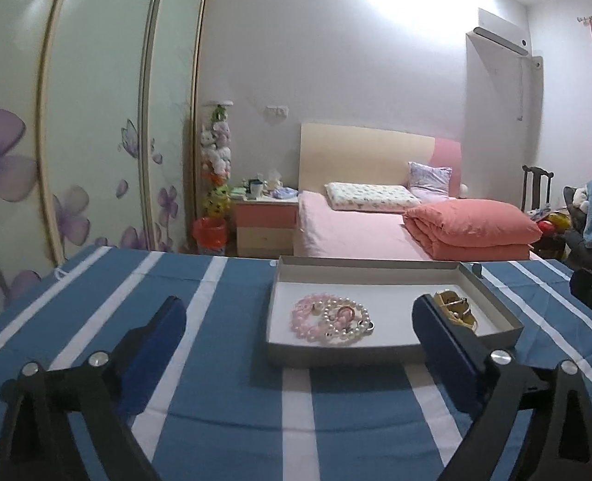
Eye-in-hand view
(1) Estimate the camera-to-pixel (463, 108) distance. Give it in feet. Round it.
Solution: 7
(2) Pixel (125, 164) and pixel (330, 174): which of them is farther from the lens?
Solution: pixel (330, 174)
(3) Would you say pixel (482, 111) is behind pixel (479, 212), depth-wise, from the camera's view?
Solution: Yep.
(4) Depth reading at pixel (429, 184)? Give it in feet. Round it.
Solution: 7
